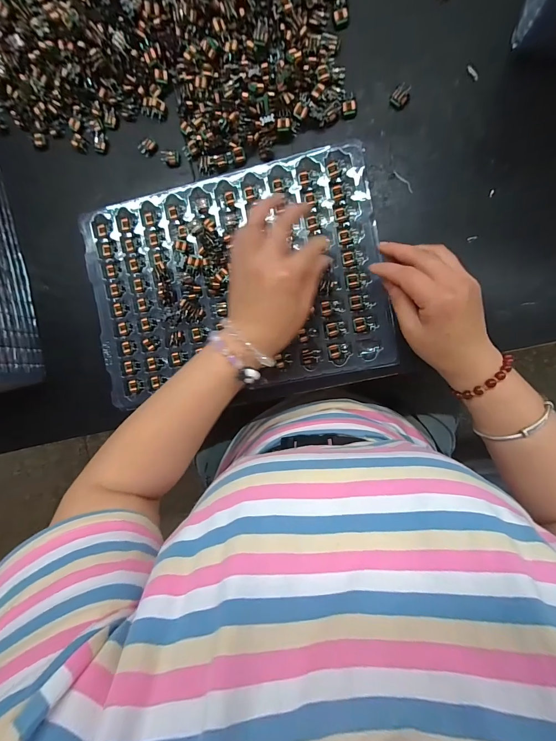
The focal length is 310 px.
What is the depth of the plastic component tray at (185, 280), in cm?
35.3
